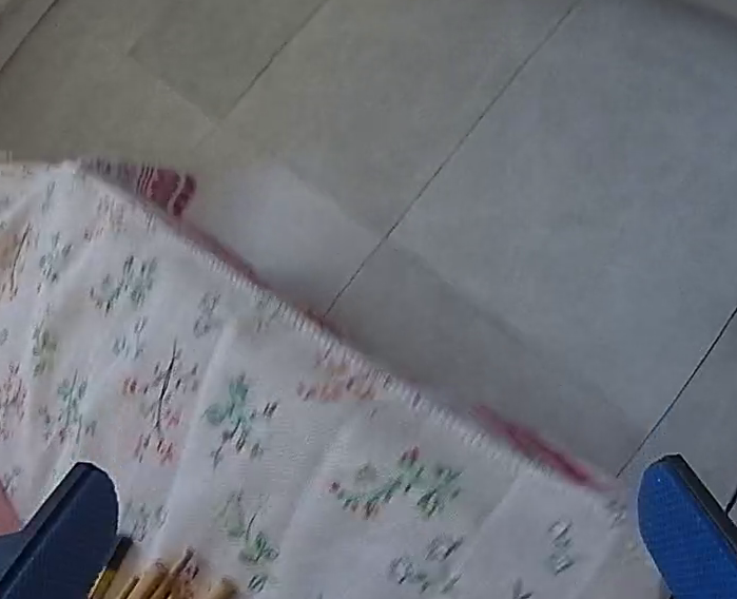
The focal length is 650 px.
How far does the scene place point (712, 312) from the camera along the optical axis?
18.41 inches

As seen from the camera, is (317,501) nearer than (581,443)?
Yes

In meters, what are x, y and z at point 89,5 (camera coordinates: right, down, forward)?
(-0.532, -0.553, 1.063)

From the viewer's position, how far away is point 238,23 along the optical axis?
82.9 centimetres

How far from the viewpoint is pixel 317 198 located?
0.667 meters

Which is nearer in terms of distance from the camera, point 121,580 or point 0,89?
point 121,580

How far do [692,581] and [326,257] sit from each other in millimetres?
566

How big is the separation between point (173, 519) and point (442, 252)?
14.35 inches

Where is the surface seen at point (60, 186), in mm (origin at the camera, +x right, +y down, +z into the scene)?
(-225, -82, 433)

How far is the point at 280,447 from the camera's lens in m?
0.283

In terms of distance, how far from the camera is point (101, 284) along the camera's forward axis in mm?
370

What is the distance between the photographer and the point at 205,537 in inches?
11.31

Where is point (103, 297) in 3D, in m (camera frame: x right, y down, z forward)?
(-0.158, -0.001, 0.366)

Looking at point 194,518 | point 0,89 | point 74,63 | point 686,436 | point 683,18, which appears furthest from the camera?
point 0,89

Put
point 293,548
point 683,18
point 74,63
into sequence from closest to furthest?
point 293,548
point 683,18
point 74,63

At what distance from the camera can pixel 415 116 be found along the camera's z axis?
2.126ft

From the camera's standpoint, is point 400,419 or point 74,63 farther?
point 74,63

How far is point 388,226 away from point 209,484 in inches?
14.80

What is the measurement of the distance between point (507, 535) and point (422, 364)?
32.9 centimetres

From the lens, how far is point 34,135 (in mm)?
978

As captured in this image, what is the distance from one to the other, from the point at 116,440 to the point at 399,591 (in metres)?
0.176

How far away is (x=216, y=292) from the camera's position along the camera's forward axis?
13.29 inches

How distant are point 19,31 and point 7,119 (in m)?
0.220
